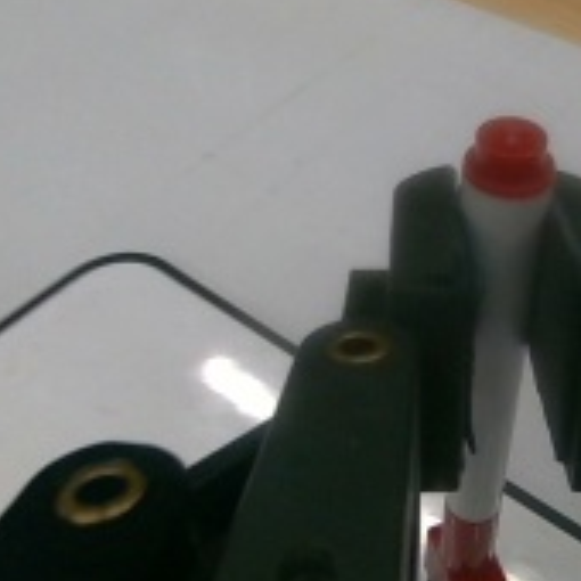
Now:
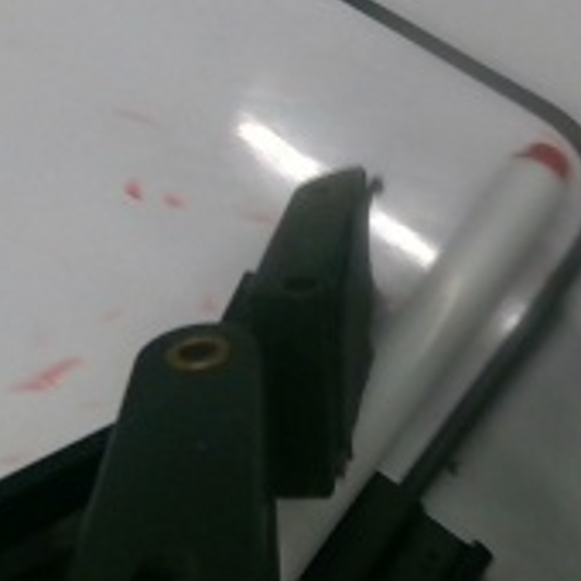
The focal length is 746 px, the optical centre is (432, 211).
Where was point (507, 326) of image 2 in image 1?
out of view
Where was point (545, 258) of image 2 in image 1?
out of view
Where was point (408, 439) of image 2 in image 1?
out of view
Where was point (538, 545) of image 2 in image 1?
out of view
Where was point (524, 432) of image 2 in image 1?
out of view
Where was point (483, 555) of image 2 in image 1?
out of view
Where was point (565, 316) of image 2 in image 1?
out of view
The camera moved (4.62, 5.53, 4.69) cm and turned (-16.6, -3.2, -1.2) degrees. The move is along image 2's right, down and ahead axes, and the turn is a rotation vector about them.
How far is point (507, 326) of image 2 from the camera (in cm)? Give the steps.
In image 1: out of view, so can't triangulate
Depth ≈ 11.0 cm
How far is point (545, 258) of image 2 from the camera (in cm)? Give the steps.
In image 1: out of view, so can't triangulate
Depth ≈ 11.6 cm
